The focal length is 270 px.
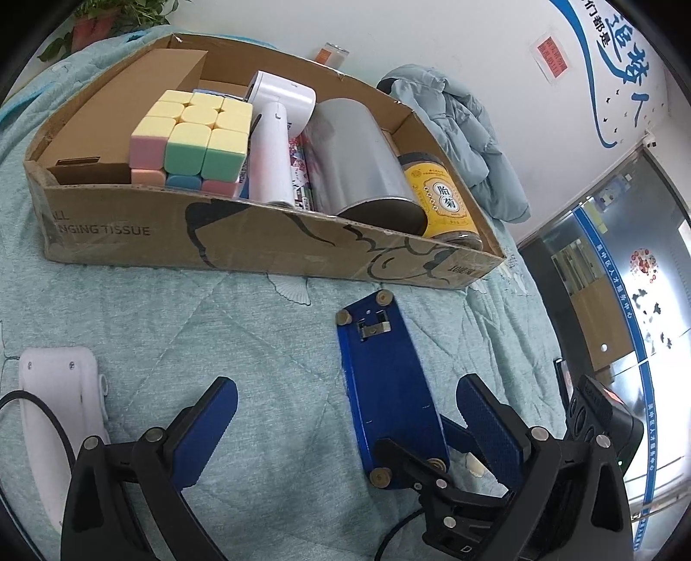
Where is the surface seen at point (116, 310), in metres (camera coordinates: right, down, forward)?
(-0.137, 0.008, 0.117)

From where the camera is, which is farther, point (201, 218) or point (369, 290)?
point (369, 290)

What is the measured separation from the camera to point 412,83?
0.436 meters

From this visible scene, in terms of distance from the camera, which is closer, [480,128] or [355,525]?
[355,525]

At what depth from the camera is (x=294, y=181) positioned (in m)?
0.201

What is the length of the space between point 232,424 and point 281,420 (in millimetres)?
30

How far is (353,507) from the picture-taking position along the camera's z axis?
5.35 inches

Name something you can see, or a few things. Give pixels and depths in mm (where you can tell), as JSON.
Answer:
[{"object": "white hair dryer", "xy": [277, 130], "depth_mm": 161}, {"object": "silver tin", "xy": [359, 164], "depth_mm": 183}, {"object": "black cable", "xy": [52, 416]}, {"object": "pastel puzzle cube", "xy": [194, 143], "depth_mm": 90}, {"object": "box", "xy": [130, 242], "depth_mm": 118}, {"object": "stapler", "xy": [385, 389], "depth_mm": 164}]

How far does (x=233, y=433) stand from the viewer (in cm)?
12.8

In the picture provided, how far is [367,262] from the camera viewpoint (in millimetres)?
207

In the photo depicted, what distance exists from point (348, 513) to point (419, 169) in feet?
0.967

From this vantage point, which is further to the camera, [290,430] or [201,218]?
[290,430]

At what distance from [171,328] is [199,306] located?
0.077 ft

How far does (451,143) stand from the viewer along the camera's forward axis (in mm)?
471

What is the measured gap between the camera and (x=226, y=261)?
164 mm

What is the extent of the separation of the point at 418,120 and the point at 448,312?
35.1 cm

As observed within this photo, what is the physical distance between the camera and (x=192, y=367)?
0.133m

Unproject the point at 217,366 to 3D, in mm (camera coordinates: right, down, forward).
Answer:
(-75, 40, 141)
